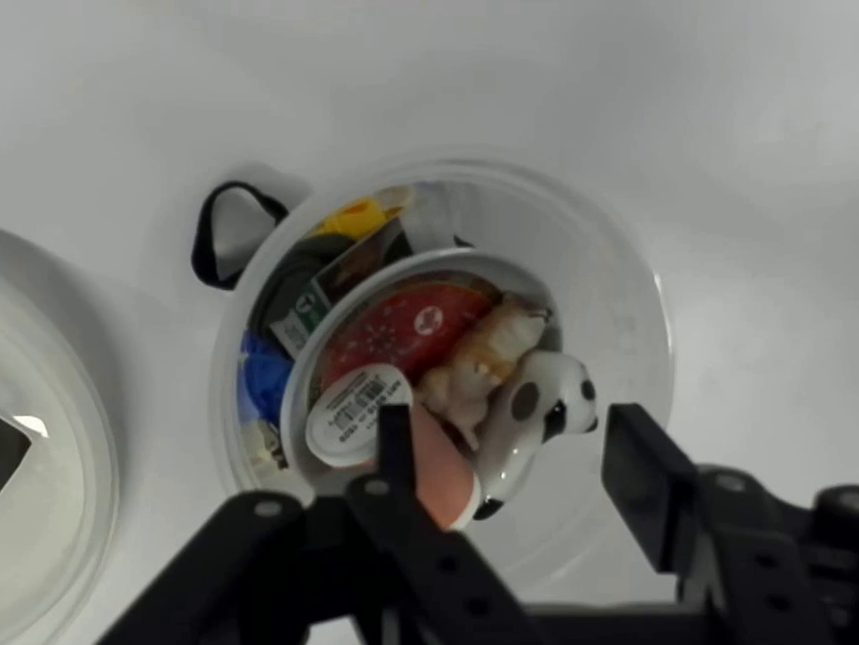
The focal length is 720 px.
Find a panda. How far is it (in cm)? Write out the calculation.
Location: (530, 423)
Endpoints: (473, 466), (586, 368)
Size in pixels = sqrt((586 - 473)^2 + (466 - 368)^2) = 150 px
Physical size ≈ 3.9 cm
Depth = focal length * physical size / size in pixels = 720 * 3.9 / 150 = 18.7 cm
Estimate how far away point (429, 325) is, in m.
0.19
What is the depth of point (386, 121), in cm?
22.4
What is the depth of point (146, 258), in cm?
21.2
